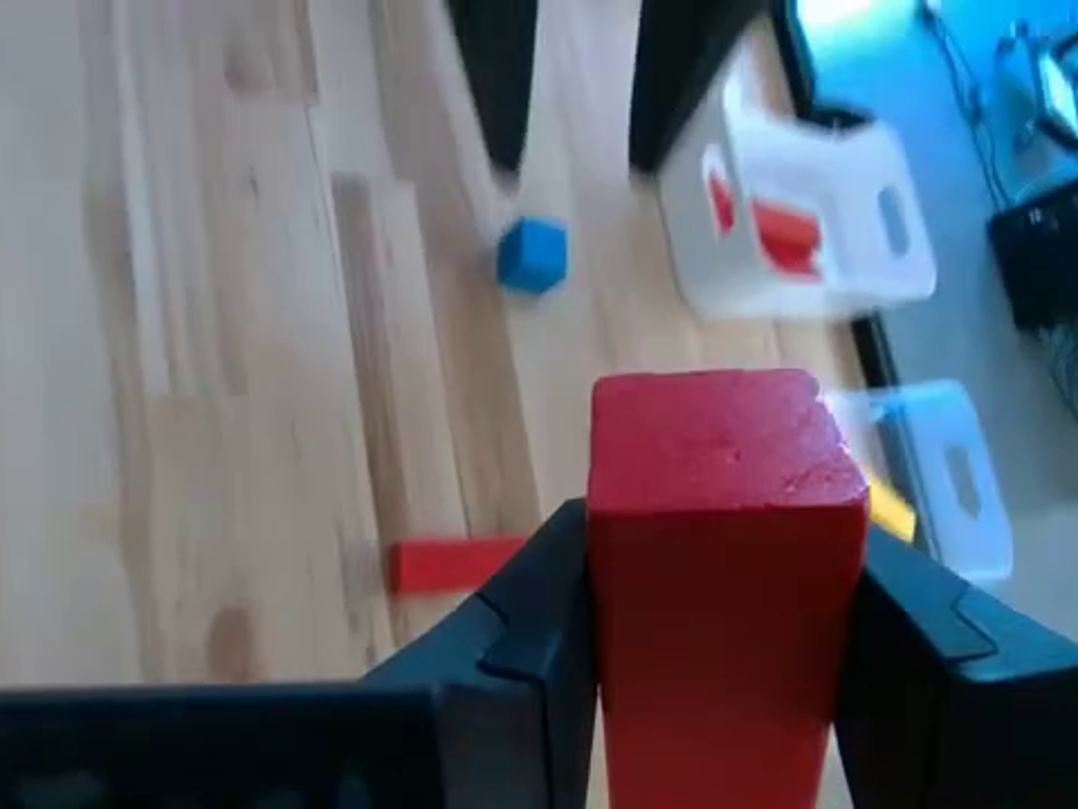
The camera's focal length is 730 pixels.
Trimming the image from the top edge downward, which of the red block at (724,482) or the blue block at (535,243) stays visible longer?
the red block

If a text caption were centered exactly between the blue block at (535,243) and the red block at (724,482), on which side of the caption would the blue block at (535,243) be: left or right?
left

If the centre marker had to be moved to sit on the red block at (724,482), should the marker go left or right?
right

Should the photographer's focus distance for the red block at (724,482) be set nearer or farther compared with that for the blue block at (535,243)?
nearer

